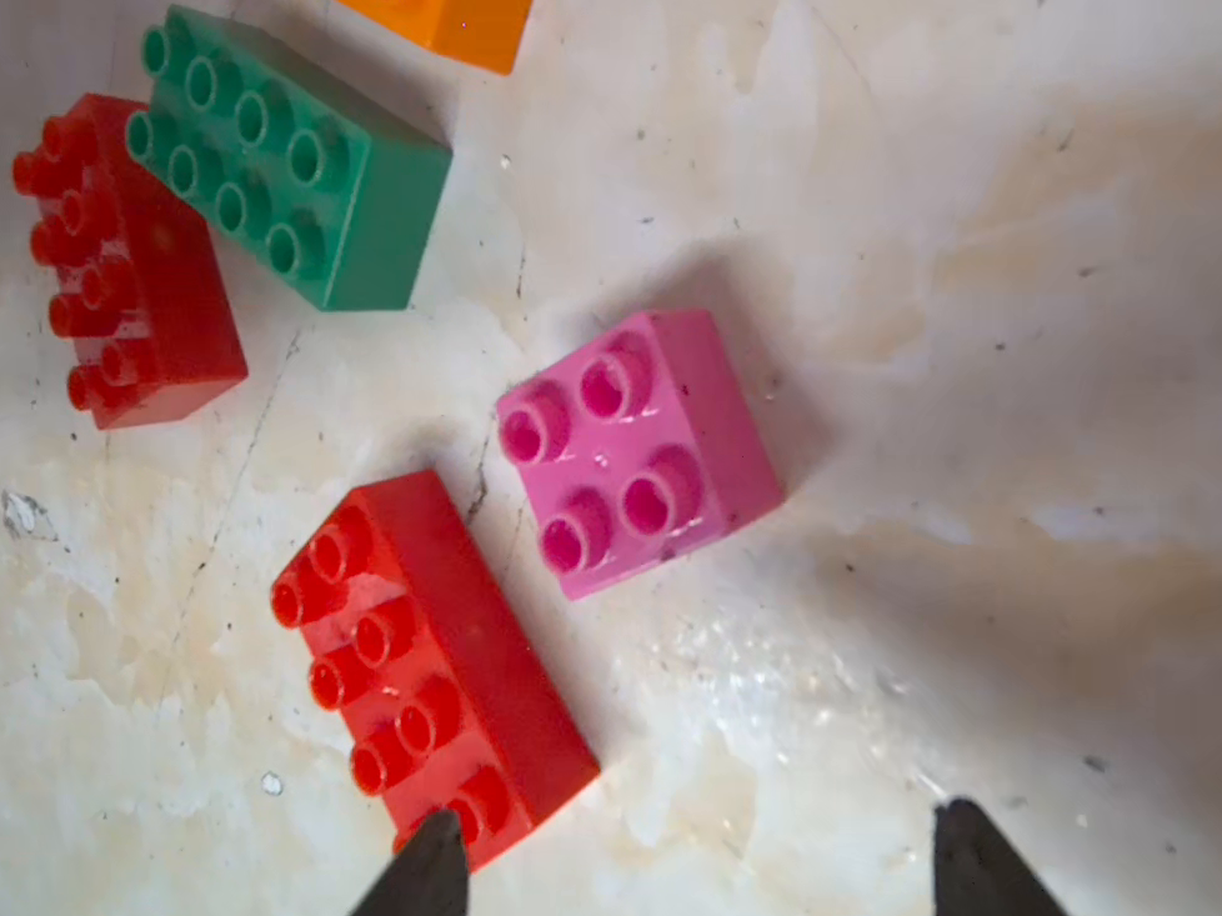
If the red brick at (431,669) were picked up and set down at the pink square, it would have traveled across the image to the right.
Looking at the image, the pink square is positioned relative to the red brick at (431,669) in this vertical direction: up.
